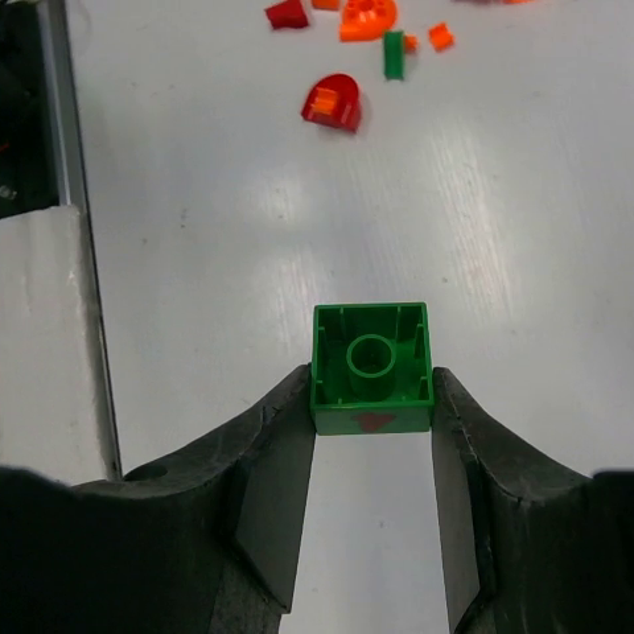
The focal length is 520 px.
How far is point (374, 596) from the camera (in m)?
0.367
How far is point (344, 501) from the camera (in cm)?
37.9
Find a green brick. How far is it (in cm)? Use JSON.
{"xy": [371, 359], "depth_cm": 14.3}
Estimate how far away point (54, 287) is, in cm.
42.7
